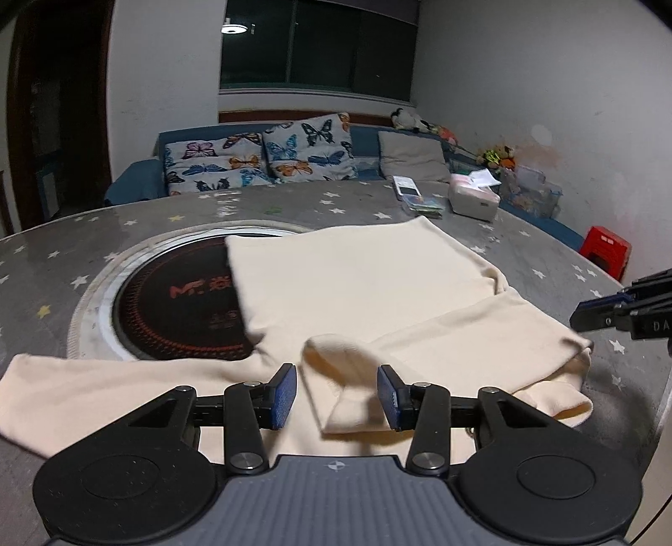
1. Find the distance between the blue sofa at (134,181) and the cream garment at (360,285).
A. 138 centimeters
B. 213 centimeters
A
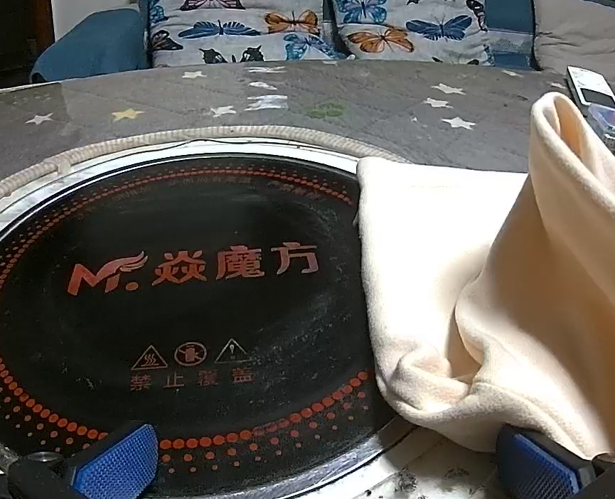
2. Find the distance between the black cooktop disc at (154,311) and the spot at pixel (251,67).
A. 12 centimeters
B. 21 centimeters
C. 35 centimeters
D. 60 centimeters
C
